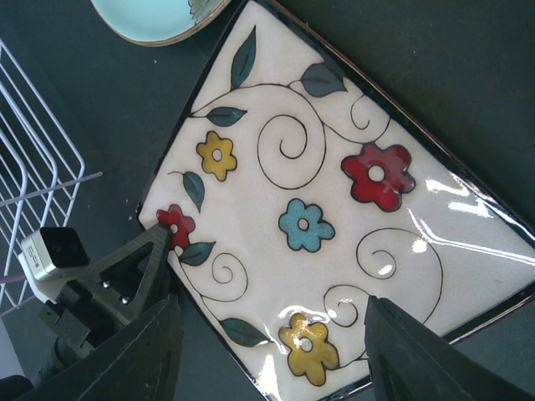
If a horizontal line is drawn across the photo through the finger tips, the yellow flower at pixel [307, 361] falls below it.
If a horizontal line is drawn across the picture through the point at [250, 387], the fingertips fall above it.
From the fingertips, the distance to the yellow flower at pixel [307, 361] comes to 5.9 inches.
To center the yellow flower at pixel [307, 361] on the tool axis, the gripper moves 1.0 inches to the right and 4.9 inches down.
